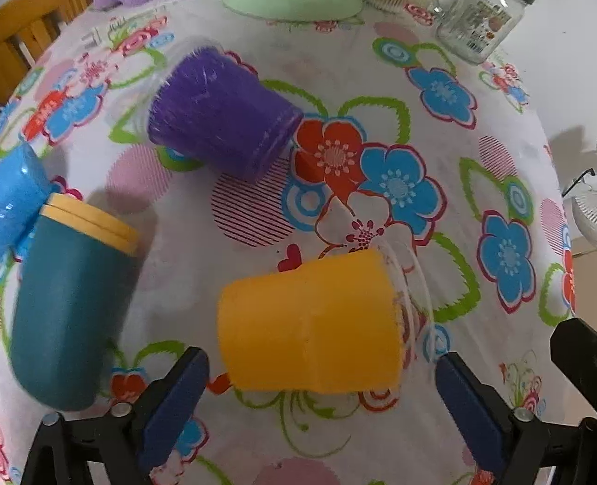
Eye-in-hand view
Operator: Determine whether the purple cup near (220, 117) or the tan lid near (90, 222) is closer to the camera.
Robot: tan lid
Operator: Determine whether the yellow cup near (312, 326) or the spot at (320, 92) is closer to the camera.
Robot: yellow cup near (312, 326)
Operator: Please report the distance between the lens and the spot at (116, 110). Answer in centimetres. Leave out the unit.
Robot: 19.0
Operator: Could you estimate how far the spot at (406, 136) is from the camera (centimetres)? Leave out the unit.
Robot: 20.9
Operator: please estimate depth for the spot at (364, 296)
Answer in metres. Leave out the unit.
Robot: 0.102
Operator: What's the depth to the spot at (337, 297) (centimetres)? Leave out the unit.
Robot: 10.4
